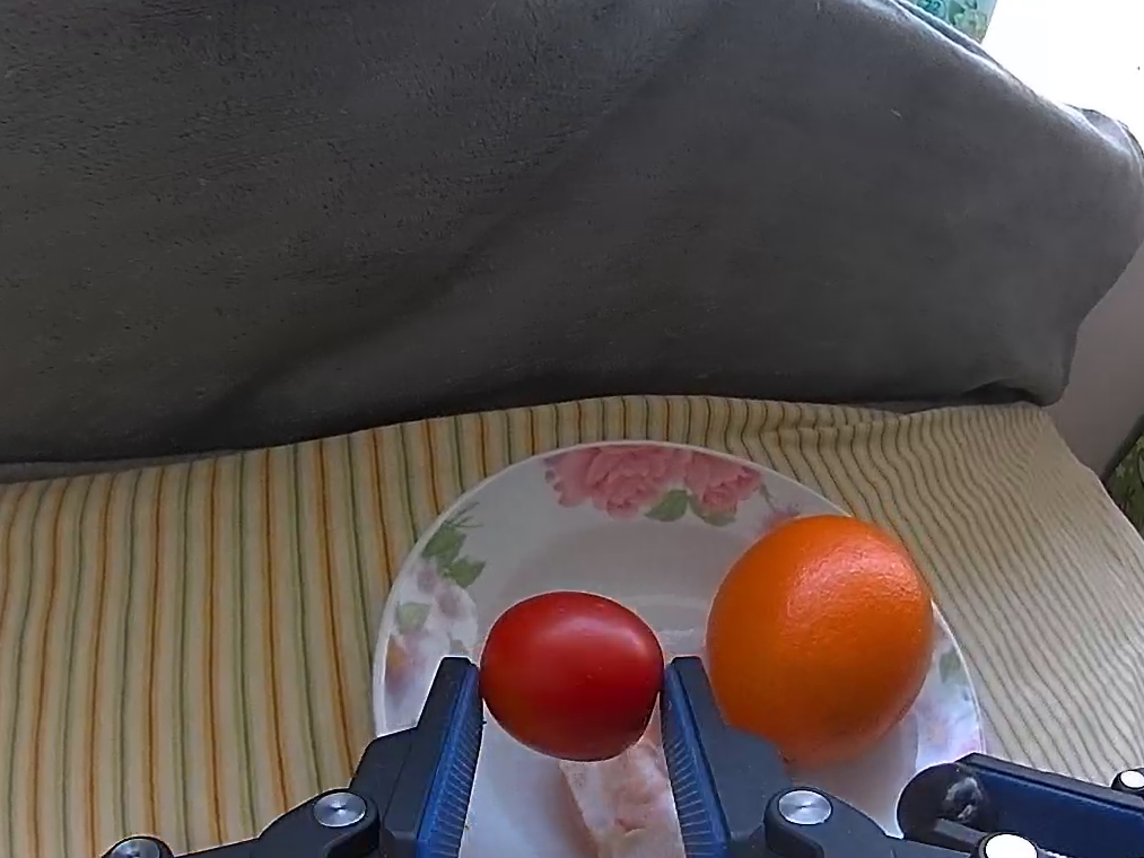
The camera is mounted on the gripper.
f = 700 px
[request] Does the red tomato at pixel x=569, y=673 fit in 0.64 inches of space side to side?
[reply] No
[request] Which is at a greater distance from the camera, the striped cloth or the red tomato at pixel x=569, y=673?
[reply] The striped cloth
